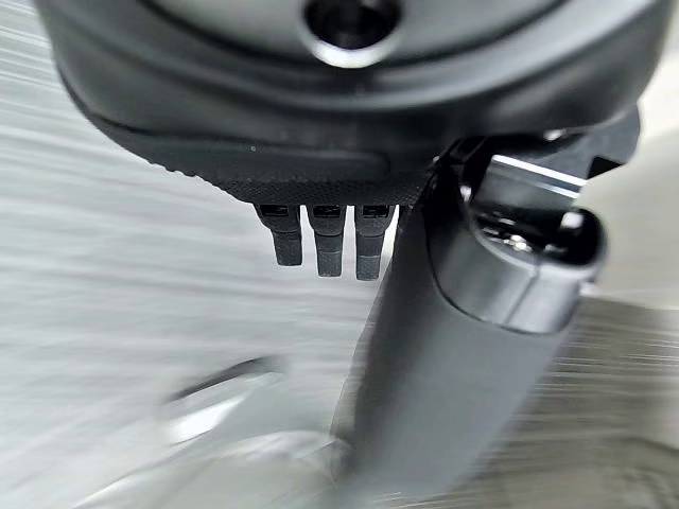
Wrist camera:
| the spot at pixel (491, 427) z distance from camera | 0.071 meters |
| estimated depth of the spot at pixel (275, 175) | 0.064 meters |
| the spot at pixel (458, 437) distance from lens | 0.074 meters |
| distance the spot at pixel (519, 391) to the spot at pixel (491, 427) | 0.012 meters |
